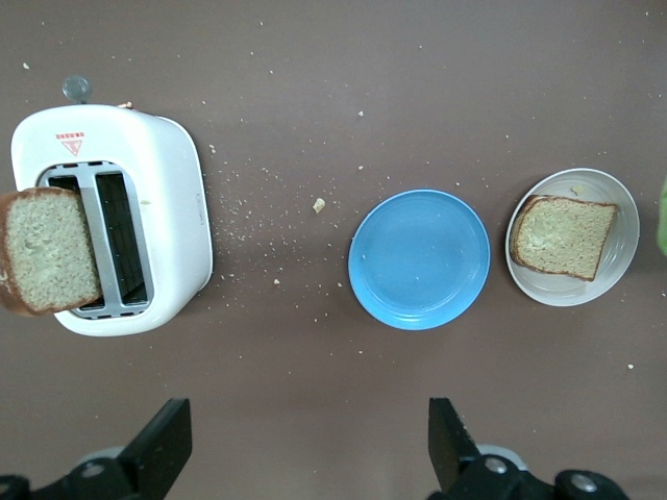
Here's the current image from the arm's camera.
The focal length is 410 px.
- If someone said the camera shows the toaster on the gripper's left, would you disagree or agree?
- agree
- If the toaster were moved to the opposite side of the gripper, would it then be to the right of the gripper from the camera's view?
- yes
